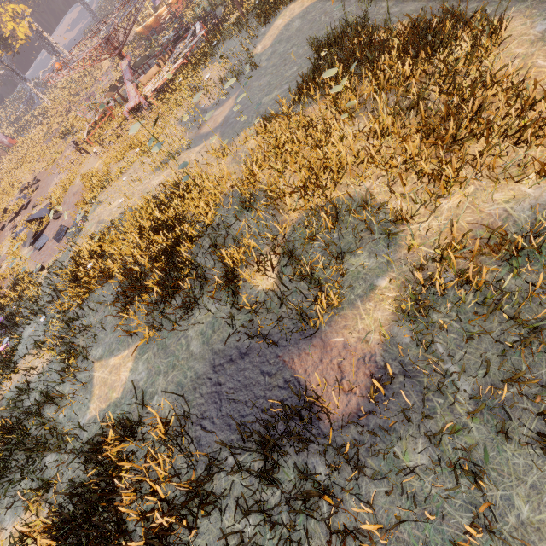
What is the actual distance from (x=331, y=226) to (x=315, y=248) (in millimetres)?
534

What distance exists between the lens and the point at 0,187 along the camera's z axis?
1187 inches

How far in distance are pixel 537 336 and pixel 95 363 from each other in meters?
7.78

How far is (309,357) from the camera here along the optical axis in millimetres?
4078

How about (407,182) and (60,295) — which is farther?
(60,295)

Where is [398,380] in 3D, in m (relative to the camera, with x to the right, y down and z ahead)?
(1.56, 1.33, 3.39)

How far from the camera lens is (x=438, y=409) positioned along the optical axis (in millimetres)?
3070

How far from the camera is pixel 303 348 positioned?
4188 millimetres

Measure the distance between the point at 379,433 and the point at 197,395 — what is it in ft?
9.48

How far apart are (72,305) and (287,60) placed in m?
10.6

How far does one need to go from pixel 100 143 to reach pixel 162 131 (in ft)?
22.8

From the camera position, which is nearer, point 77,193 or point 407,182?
point 407,182

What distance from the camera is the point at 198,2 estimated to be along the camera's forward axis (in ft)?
87.1

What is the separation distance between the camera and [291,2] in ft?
39.3

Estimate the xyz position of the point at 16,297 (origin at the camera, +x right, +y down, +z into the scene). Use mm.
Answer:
(-12648, 1200, 13469)

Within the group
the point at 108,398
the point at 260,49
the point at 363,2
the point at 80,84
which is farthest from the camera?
the point at 80,84

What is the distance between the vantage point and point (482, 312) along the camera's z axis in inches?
131

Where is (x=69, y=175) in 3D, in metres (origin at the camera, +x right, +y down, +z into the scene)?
(-12.84, -6.17, 17.23)

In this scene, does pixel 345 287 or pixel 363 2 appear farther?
pixel 363 2

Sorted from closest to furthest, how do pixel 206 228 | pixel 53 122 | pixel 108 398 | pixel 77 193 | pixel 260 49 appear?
pixel 108 398 < pixel 206 228 < pixel 260 49 < pixel 77 193 < pixel 53 122

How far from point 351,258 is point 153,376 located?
4291 mm

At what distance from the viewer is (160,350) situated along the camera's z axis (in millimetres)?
5500

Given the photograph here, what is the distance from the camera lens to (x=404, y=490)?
285 cm
